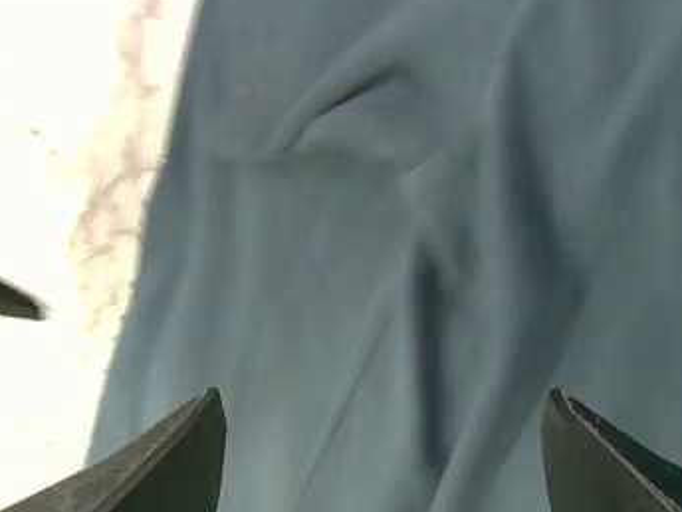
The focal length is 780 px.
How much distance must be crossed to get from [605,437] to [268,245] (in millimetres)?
179

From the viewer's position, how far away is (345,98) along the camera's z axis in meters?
0.248

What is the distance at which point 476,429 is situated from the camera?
0.215m

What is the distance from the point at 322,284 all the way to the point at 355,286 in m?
0.015

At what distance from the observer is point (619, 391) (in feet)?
0.605

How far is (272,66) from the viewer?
272mm

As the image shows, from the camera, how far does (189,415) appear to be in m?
0.132

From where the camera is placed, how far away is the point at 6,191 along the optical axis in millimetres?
431

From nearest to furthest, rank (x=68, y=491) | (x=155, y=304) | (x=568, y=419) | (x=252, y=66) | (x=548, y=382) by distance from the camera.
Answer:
(x=68, y=491) < (x=568, y=419) < (x=548, y=382) < (x=252, y=66) < (x=155, y=304)

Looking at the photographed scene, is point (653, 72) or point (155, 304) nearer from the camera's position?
point (653, 72)

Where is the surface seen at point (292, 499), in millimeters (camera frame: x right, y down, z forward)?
(-17, 87, 273)

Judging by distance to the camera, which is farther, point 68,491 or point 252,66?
point 252,66

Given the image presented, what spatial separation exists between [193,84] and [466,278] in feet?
0.481

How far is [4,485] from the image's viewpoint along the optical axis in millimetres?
457

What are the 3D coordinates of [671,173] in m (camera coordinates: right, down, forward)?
(0.076, -0.019, 0.174)

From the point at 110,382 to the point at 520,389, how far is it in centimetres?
22.3

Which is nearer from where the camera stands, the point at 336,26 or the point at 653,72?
the point at 653,72

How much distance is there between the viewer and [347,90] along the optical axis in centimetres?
24.7

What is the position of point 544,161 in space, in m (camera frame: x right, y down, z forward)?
(0.052, -0.024, 0.198)

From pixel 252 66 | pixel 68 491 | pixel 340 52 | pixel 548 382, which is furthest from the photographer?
pixel 252 66

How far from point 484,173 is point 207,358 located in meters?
0.146

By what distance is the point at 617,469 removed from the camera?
3.95 inches

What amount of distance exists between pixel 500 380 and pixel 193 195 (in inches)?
6.01
